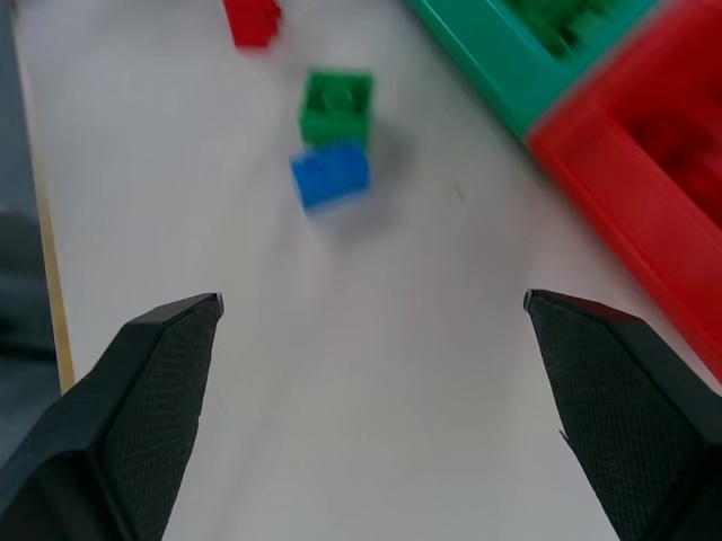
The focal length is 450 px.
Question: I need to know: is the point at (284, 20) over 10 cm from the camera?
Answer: yes

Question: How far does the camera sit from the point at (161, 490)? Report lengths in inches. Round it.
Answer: 3 in

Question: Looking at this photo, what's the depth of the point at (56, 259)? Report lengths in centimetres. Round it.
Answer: 20 cm

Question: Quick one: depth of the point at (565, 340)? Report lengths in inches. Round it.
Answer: 3 in

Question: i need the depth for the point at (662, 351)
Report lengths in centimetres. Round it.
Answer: 7 cm

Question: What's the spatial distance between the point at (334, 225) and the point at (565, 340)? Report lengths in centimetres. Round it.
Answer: 13 cm

